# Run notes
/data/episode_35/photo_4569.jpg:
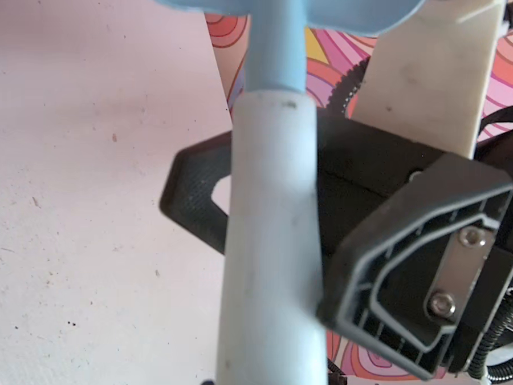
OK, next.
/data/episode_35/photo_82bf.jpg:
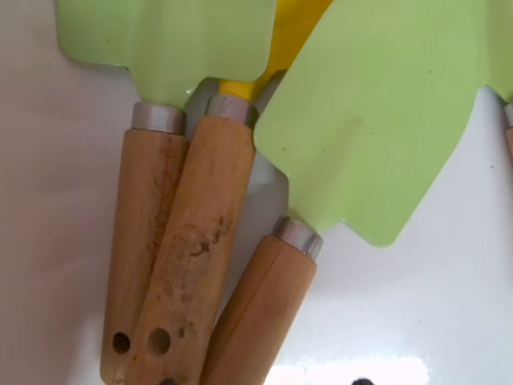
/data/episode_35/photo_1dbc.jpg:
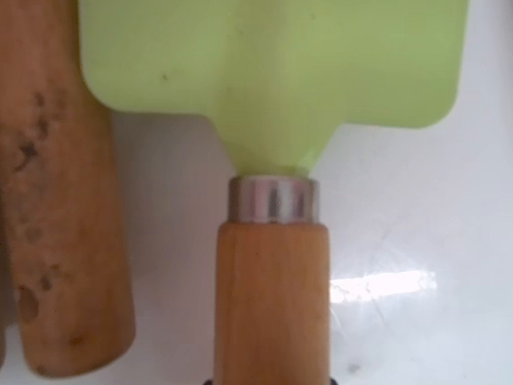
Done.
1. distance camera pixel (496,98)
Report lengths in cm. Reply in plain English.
It's roughly 9.7 centimeters from the lens.
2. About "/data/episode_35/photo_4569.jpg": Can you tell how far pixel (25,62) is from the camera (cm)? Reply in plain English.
I'd estimate 28.4 centimeters.
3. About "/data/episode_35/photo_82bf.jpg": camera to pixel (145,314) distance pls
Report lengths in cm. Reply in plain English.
11.6 centimeters or so.
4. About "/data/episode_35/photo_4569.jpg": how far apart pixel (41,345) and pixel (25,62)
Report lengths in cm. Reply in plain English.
approx 19.0 centimeters
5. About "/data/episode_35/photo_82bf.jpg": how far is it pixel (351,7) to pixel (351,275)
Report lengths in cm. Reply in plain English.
~9.2 centimeters
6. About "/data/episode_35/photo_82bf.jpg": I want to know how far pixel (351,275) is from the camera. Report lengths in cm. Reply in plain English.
I'd say 14.9 centimeters.
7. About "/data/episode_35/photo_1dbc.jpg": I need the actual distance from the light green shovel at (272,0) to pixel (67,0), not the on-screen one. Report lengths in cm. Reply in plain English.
I get 4.0 centimeters.
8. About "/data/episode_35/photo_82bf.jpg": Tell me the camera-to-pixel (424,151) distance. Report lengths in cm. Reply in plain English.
About 14.3 centimeters.
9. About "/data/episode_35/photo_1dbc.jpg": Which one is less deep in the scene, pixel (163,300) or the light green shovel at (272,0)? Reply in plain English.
The light green shovel at (272,0) is in front.
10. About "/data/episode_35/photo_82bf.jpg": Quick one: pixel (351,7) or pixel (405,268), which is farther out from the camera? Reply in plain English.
I think pixel (405,268).
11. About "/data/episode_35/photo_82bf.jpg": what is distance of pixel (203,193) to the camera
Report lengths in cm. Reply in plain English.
It's 11.6 centimeters away.
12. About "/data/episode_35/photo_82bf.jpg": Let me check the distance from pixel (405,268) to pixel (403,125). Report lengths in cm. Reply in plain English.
Straight line: 5.3 centimeters.
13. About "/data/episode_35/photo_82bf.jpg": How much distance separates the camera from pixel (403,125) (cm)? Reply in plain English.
The depth is 13.9 centimeters.
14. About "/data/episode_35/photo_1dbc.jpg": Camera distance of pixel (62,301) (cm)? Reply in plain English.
7.3 centimeters.
